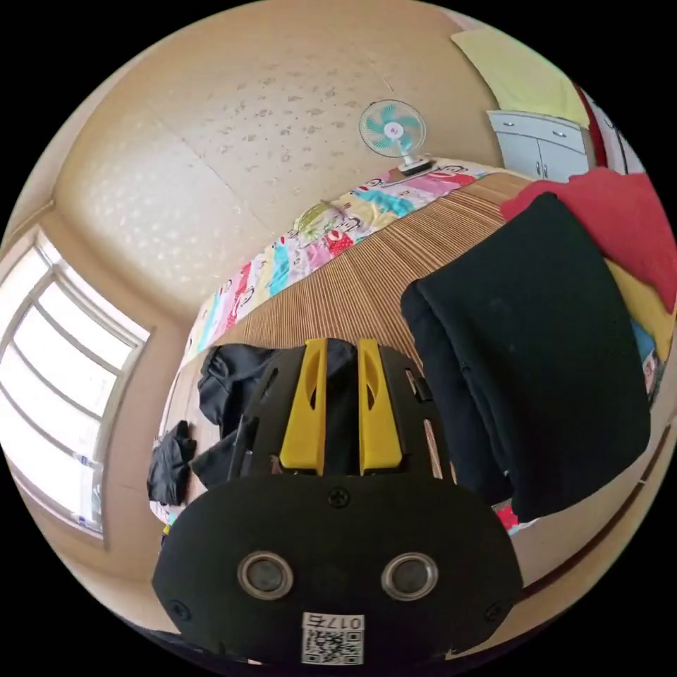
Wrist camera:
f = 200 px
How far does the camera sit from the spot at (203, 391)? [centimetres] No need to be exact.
58 cm
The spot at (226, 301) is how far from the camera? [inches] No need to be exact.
46 in
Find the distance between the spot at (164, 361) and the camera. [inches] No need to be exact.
53 in
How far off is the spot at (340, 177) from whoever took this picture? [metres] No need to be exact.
1.00 m
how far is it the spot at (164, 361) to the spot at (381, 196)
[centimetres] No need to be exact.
202 cm
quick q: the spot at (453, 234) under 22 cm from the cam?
no
